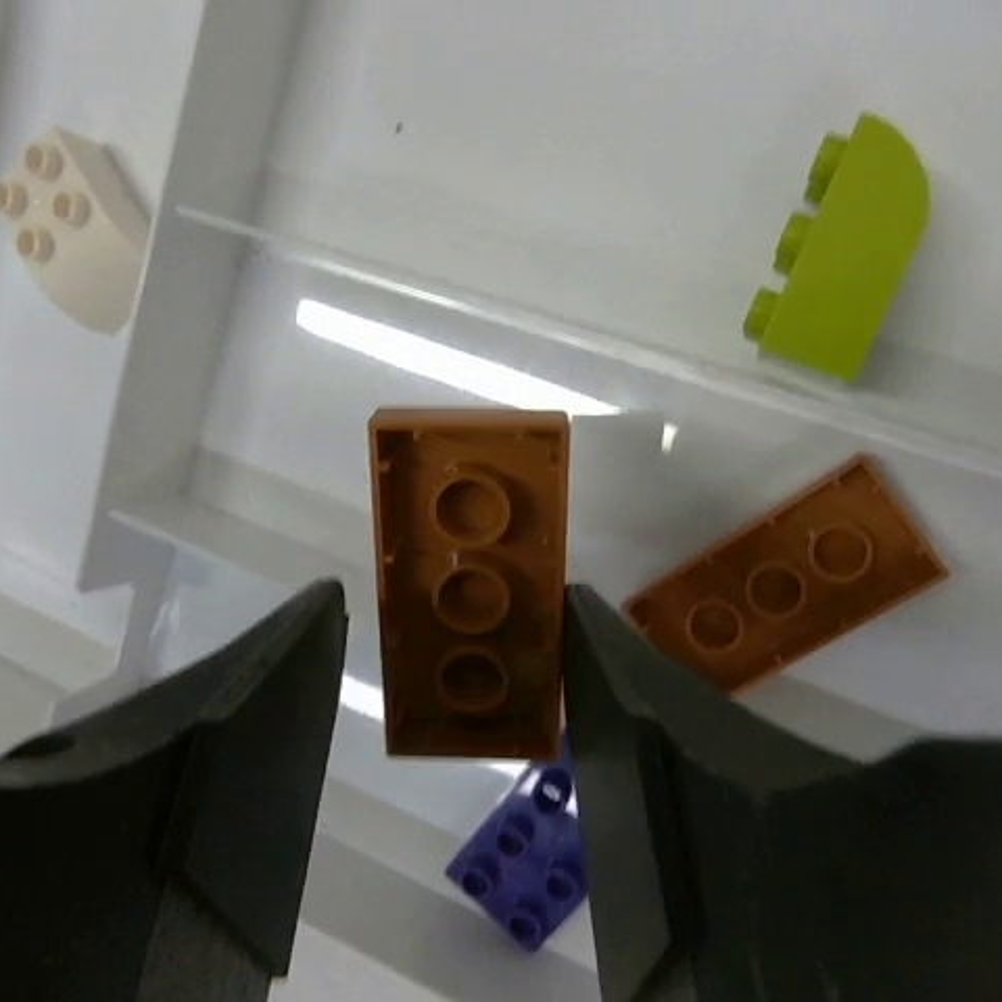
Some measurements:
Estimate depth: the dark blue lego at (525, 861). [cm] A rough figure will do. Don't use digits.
twenty-one centimetres
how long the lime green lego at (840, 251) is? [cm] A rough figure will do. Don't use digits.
four centimetres
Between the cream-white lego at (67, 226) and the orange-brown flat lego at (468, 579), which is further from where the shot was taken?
the cream-white lego
